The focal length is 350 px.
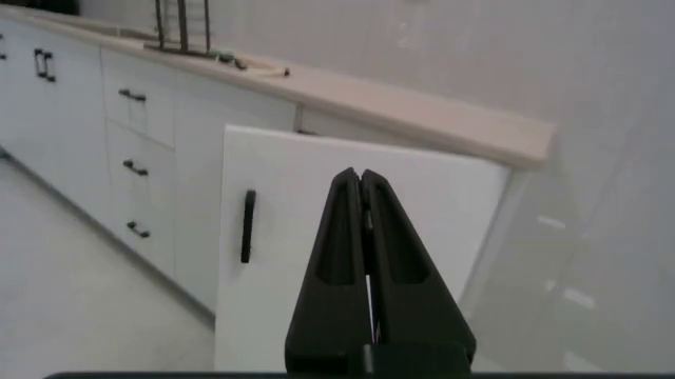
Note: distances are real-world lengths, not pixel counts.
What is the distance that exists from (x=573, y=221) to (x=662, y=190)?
0.662 feet

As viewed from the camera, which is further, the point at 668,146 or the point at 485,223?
the point at 668,146

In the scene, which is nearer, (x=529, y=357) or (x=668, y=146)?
(x=668, y=146)

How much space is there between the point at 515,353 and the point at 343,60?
3.913 ft

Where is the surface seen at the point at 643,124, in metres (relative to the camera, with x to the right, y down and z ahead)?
(0.752, -0.155, 0.829)

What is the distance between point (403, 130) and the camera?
553 mm

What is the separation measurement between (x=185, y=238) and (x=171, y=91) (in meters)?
0.443

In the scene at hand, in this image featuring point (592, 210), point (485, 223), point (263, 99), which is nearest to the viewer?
point (485, 223)

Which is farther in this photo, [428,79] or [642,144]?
[428,79]

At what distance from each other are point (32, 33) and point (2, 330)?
1073 millimetres

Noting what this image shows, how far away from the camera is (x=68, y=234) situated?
1346 mm

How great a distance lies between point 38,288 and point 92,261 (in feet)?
0.538

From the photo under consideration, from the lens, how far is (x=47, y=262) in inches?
47.19

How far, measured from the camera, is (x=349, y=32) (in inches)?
49.53

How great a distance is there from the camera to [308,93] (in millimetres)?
648

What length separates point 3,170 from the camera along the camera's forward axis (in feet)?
5.793

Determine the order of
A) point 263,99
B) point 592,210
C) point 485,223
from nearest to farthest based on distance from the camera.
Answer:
point 485,223 → point 263,99 → point 592,210

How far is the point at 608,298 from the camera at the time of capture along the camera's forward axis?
938 mm

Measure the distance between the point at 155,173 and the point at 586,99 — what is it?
1.274m

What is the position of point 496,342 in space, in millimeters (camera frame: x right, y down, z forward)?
(553, 536, 1176)

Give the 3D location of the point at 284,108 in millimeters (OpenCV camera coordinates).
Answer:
(-103, -156, 675)

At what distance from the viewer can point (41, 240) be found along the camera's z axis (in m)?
1.297

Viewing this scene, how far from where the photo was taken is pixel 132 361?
0.898m
